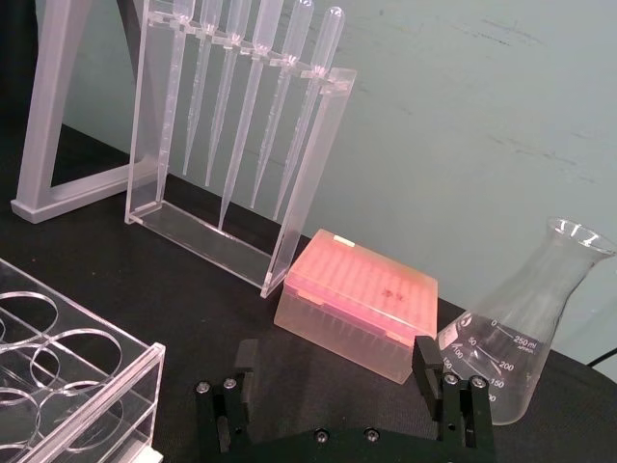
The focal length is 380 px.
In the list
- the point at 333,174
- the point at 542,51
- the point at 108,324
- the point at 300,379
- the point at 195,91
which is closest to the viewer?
the point at 108,324

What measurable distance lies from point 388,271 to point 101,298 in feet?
0.728

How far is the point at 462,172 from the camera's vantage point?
25.14 inches

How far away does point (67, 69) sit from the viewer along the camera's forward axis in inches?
11.13

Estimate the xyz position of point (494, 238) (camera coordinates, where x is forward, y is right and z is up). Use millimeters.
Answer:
(668, 329, -11)

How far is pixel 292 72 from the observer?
261 millimetres

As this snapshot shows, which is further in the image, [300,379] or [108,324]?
[300,379]

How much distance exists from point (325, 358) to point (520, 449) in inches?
6.10

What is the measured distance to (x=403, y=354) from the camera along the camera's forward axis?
0.273 meters

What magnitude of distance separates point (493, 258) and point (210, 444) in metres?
0.675

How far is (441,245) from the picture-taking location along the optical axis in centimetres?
70.4

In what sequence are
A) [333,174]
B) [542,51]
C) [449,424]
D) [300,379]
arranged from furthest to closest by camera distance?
[333,174] → [542,51] → [300,379] → [449,424]

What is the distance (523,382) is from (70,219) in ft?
1.288

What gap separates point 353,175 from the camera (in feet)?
2.306

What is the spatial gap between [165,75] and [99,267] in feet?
0.528

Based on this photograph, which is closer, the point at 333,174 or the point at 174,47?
the point at 174,47

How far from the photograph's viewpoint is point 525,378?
26.5 cm

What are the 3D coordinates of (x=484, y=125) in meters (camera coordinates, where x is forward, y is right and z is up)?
(0.598, 0.280, 0.169)

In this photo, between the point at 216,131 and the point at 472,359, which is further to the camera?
the point at 216,131

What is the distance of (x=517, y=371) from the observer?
263 millimetres

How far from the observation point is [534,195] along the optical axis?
61.6 cm

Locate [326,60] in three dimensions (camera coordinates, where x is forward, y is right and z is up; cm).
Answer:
(25.3, 1.2, 11.5)

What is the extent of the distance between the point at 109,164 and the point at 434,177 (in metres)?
0.501
